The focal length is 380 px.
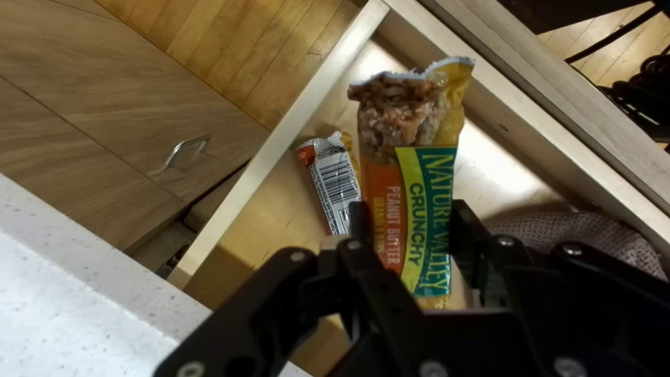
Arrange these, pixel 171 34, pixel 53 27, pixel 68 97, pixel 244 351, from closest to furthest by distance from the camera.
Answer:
pixel 244 351 < pixel 68 97 < pixel 53 27 < pixel 171 34

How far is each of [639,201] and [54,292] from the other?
1.115ft

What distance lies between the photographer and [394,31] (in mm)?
264

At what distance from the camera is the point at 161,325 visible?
0.20 metres

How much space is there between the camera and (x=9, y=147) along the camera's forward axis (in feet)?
0.94

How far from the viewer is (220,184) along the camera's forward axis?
19.43 inches

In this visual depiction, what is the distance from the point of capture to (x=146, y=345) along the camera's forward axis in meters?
0.20

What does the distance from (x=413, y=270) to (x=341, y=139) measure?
0.549ft

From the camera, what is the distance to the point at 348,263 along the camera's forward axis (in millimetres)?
113

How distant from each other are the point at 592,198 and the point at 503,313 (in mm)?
253

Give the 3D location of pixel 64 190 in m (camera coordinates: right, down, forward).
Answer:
(-0.206, 0.005, 0.287)

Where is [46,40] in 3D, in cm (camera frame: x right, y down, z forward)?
(-38.3, -18.9, 50.2)

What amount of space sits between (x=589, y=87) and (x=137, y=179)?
0.37m

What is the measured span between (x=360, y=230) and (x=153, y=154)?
0.36m

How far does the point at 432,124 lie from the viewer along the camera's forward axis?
0.15 m

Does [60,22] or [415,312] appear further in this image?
[60,22]

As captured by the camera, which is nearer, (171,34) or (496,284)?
(496,284)

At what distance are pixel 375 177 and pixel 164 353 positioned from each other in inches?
5.71

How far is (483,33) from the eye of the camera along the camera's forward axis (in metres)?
0.21

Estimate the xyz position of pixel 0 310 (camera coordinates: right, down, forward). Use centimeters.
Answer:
(-17.1, 6.4, 19.4)

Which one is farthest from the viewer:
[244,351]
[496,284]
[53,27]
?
[53,27]

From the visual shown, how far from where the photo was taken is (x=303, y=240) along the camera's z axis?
0.35 meters

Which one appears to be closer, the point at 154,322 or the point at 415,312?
the point at 415,312
